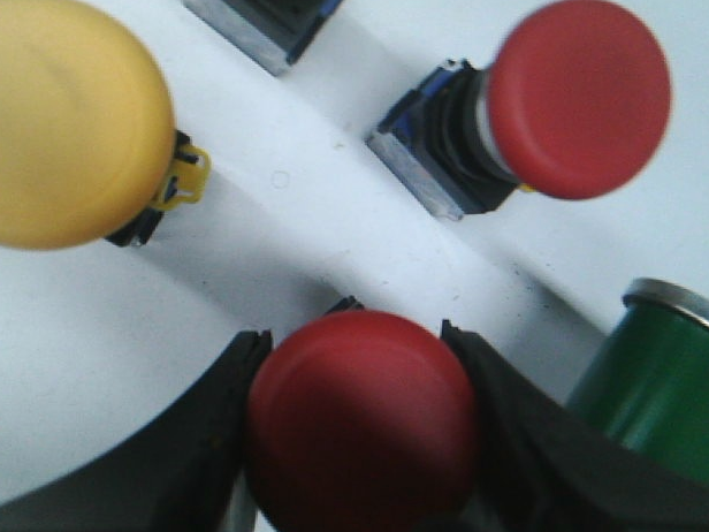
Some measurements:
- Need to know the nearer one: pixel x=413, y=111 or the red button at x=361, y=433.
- The red button at x=361, y=433, I think.
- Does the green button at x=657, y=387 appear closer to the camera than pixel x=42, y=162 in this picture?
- No.
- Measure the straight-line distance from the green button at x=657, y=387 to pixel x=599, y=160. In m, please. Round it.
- I get 0.05 m.
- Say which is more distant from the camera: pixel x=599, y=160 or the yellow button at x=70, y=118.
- Pixel x=599, y=160 is deeper.
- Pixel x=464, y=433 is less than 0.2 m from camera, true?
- Yes.
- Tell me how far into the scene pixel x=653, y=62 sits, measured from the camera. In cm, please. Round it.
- 11 cm from the camera.
